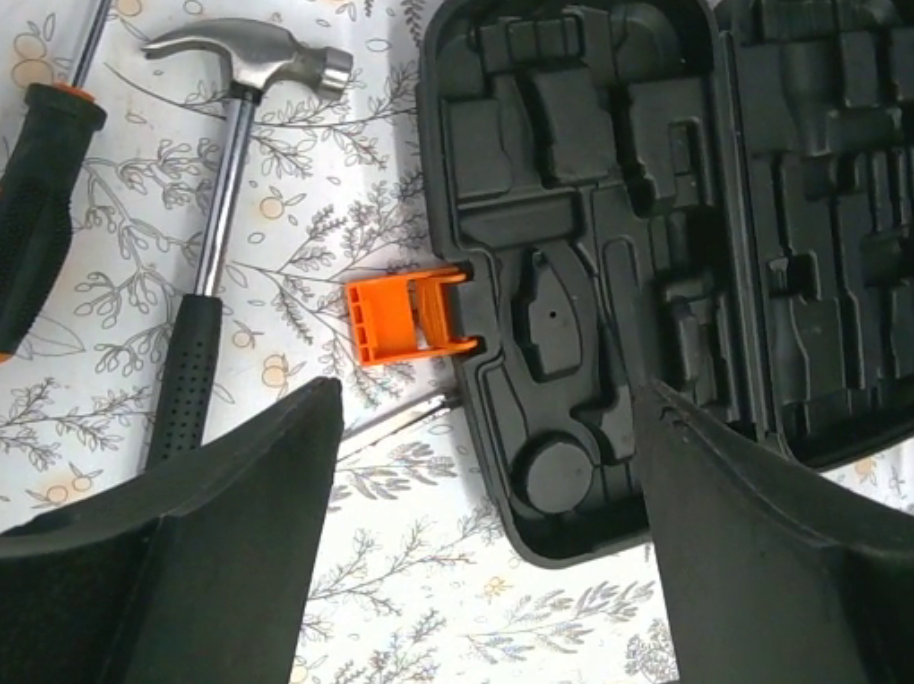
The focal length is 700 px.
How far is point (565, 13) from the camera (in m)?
0.312
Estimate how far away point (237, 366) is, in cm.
28.2
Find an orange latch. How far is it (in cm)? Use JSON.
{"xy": [407, 321], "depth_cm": 29.8}
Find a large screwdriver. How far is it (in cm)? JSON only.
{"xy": [17, 221], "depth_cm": 22.5}
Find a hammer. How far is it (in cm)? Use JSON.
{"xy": [266, 52], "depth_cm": 26.0}
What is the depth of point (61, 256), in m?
0.239
